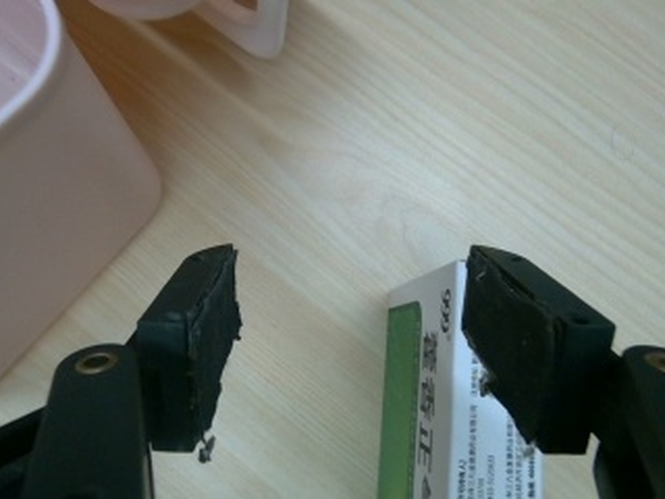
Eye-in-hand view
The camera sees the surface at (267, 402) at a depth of 22.2 centimeters.
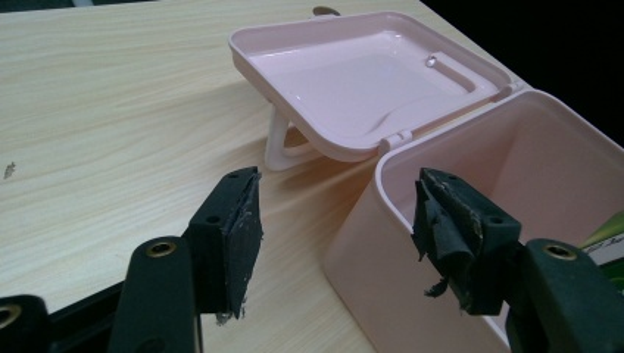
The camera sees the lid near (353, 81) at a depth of 27.8 centimeters.
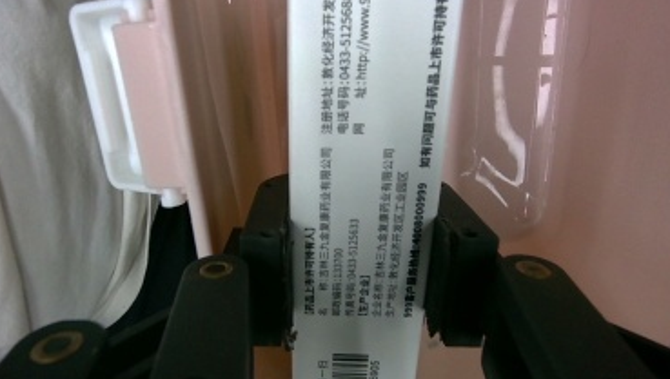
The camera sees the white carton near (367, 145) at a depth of 7.5 centimeters.
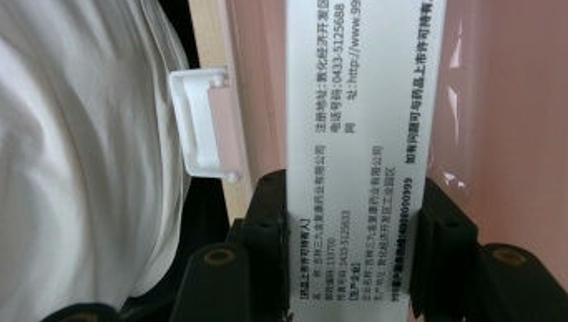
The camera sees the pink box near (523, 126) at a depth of 19.6 centimeters.
